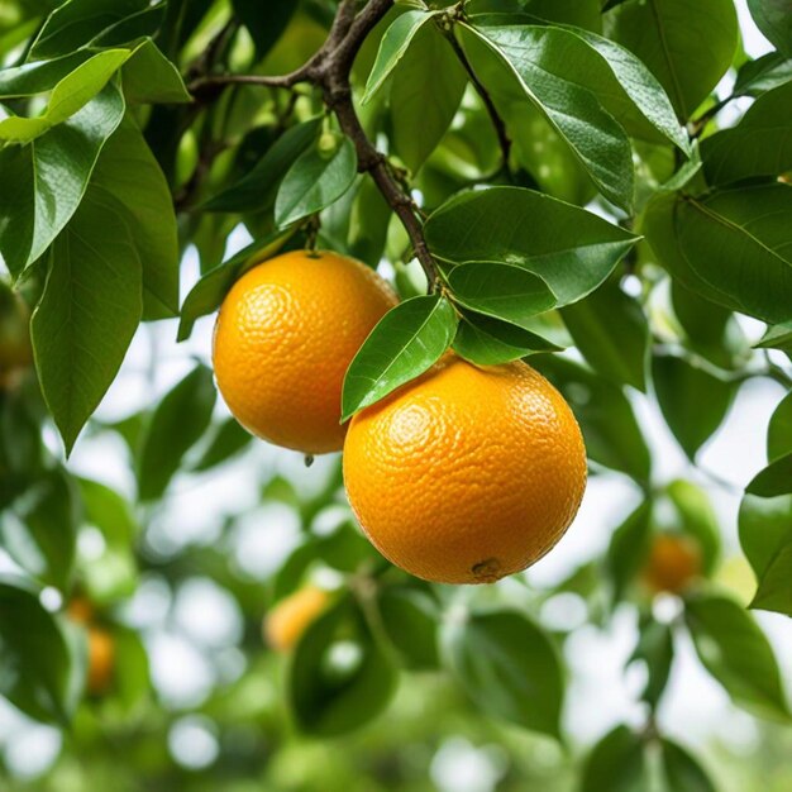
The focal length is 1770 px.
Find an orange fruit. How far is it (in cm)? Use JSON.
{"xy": [466, 471], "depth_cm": 54.9}
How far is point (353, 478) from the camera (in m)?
0.568
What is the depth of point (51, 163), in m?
0.552
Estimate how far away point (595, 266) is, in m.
0.572
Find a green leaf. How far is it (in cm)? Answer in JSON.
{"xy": [86, 310], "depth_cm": 57.9}
